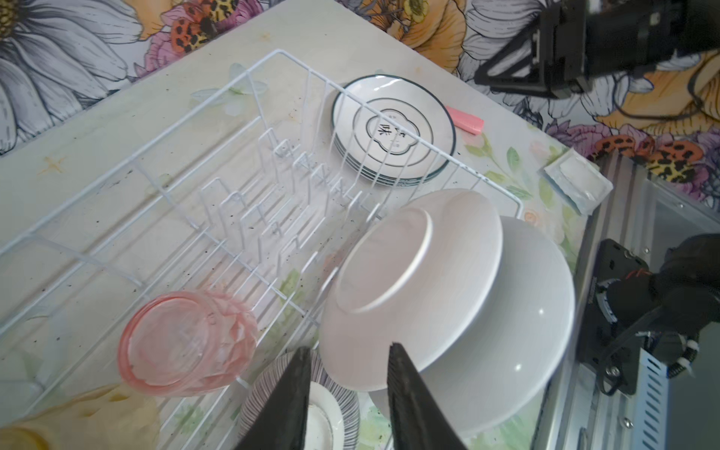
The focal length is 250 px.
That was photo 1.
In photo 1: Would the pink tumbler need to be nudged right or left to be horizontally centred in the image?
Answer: right
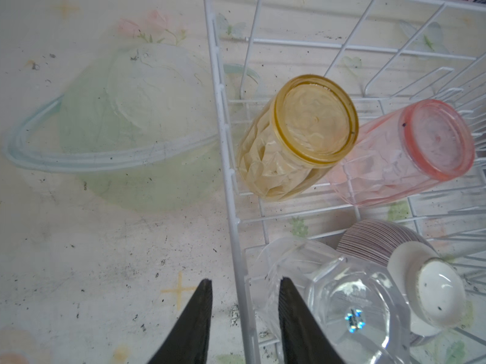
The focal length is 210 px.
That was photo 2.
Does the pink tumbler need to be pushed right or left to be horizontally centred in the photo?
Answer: left
